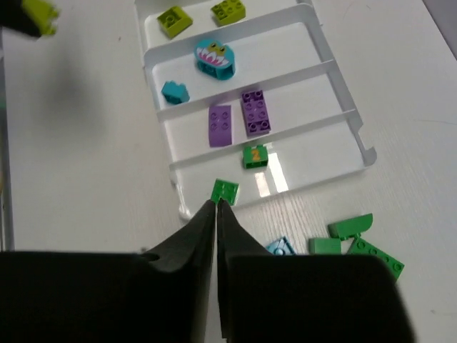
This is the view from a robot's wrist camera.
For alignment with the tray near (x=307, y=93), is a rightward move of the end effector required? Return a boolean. True
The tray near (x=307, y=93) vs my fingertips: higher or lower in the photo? Higher
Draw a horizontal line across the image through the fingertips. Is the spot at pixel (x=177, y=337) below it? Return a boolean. True
